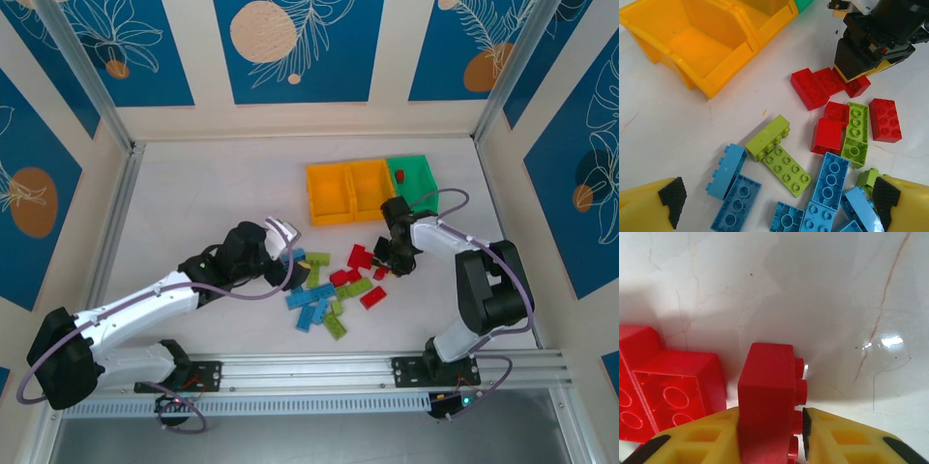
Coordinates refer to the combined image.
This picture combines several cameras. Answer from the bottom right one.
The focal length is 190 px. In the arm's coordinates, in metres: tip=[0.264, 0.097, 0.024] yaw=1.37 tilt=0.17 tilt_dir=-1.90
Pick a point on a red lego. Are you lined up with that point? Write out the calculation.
Red lego: at (766, 377)
Spot straight below the gripper: (775, 415)
Gap right in the image ≈ -0.001 m
Gap up in the image ≈ 0.031 m
Image right, in the arm's axes = (cos(yaw), sin(yaw)) = (cos(1.37), sin(1.37)) = (0.199, 0.980)
Image up, in the arm's axes = (-sin(yaw), cos(yaw)) = (-0.980, 0.199)
Move = gap right · image right + gap up · image up = -0.001 · (0.199, 0.980) + 0.031 · (-0.980, 0.199) = (-0.031, 0.005) m
Target = tip + move = (0.264, 0.097) + (-0.031, 0.005) = (0.233, 0.102) m
Distance to move = √((-0.031)² + 0.005²) = 0.031 m
Lined up (within 0.02 m)? 0.031 ≥ 0.02, so no
